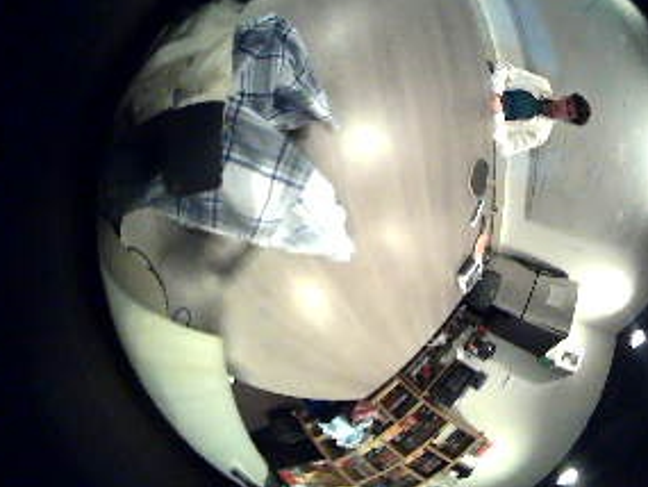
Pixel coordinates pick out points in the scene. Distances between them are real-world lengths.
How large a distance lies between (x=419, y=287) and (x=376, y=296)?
7.01 inches

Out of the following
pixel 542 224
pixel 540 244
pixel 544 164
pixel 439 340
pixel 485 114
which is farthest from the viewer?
pixel 439 340

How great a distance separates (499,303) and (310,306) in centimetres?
195.5

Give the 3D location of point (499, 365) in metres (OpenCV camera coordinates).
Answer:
(1.758, 1.605, 1.045)

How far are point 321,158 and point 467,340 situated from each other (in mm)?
2399

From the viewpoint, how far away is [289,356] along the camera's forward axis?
37.7 centimetres

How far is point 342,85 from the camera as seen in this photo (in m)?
0.215

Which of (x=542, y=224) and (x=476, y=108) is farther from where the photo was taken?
(x=542, y=224)

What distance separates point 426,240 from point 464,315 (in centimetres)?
202.4

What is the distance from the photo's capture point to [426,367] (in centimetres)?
153.3

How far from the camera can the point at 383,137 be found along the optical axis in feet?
0.885

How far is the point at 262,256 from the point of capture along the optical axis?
28.7cm

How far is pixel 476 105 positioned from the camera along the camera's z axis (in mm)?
293

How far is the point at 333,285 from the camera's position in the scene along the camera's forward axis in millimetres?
352

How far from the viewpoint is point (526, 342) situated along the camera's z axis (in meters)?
0.853

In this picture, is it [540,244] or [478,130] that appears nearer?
[478,130]

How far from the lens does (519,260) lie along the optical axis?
1.152 metres

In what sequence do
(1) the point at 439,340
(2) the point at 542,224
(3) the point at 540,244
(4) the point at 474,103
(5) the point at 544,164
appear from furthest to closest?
(1) the point at 439,340
(3) the point at 540,244
(2) the point at 542,224
(5) the point at 544,164
(4) the point at 474,103

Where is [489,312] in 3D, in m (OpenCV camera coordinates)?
(1.733, 0.907, 1.247)

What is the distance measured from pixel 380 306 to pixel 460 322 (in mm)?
2192

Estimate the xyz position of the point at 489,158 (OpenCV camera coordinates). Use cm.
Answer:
(64.3, -35.4, 40.7)

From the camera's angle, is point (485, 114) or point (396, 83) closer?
point (396, 83)

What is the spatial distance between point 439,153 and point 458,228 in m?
0.294
